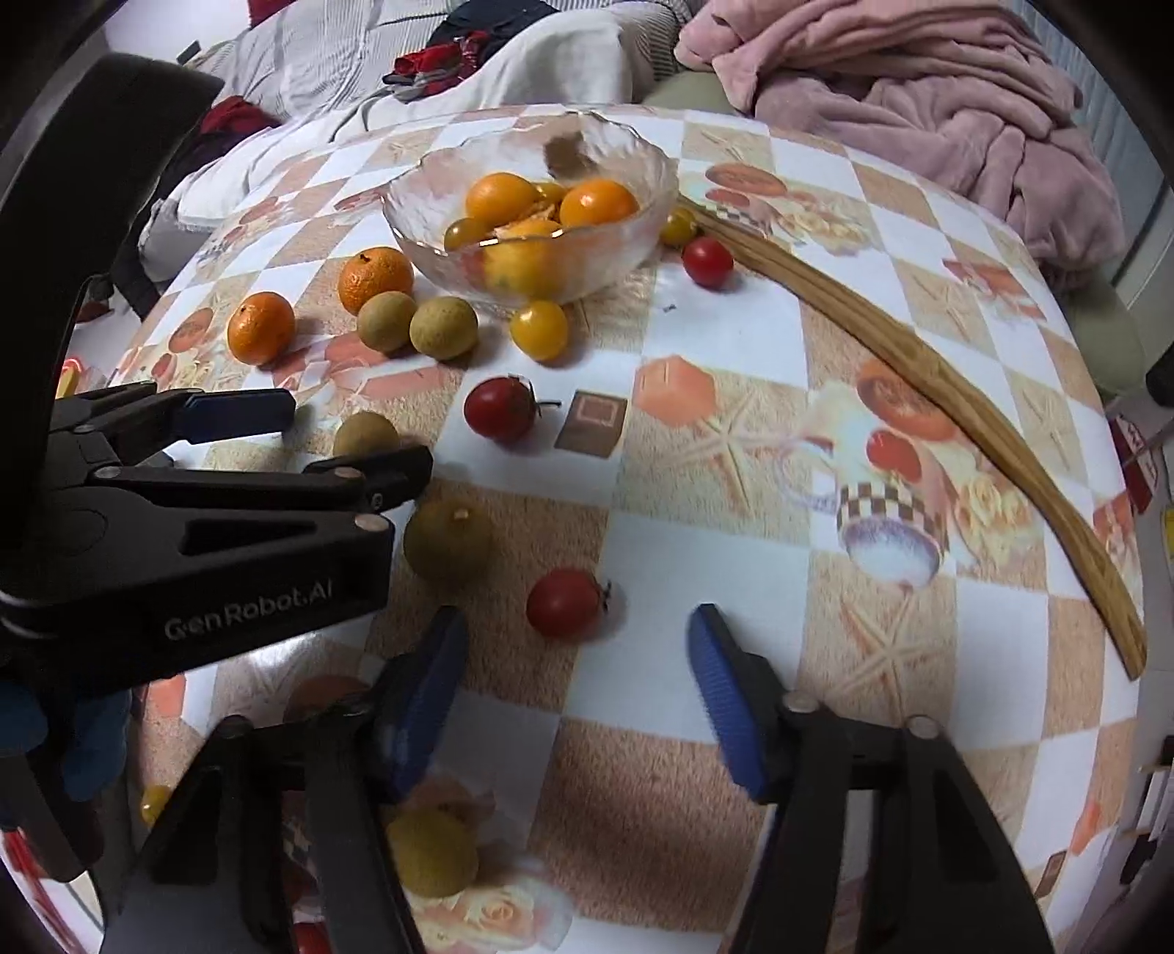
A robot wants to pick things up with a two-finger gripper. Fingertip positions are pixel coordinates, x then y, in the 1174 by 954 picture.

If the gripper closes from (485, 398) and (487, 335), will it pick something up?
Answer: No

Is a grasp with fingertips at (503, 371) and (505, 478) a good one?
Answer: Yes

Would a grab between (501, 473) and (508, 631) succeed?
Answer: No

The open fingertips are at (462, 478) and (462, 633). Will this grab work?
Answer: Yes

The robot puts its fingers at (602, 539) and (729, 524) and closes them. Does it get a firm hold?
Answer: No

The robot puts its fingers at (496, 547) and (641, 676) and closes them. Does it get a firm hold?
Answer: No

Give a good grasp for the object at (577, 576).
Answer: [[503, 644], [632, 567]]

